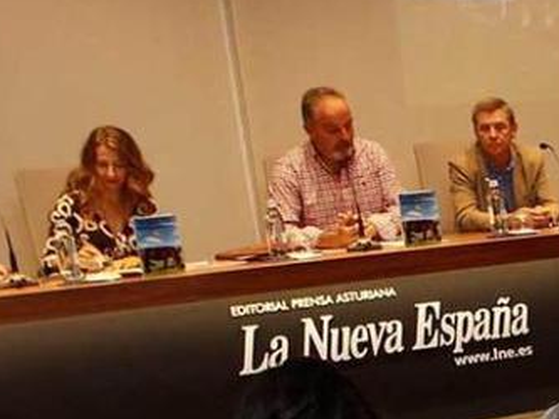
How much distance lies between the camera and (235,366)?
2838mm

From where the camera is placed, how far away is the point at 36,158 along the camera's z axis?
4.27 m

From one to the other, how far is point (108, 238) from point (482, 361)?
1.37 metres

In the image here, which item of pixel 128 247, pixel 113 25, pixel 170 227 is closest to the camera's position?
pixel 170 227

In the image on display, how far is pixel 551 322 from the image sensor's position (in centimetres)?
298

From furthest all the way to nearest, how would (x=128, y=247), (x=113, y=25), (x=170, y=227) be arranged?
1. (x=113, y=25)
2. (x=128, y=247)
3. (x=170, y=227)

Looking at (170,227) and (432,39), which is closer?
(170,227)

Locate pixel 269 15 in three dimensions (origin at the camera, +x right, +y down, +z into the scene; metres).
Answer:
(-0.04, -0.91, 4.38)

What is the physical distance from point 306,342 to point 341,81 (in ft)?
6.32

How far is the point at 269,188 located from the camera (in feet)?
13.0

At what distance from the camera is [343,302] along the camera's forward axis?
285 centimetres

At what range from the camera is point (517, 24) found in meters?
4.54

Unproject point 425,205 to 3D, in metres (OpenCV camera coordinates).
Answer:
(0.47, -0.01, 2.92)

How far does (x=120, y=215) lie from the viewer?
11.2ft

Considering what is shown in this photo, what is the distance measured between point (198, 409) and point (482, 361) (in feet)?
2.99

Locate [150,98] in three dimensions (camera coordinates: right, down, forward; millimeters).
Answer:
(-567, -506, 4346)

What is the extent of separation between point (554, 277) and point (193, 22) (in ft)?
7.18

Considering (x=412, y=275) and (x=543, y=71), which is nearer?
(x=412, y=275)

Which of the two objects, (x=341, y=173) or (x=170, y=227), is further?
(x=341, y=173)

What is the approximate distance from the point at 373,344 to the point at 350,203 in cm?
80

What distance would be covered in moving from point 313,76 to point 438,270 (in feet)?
5.95

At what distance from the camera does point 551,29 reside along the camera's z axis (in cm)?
456

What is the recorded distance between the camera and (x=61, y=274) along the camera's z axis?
9.90ft
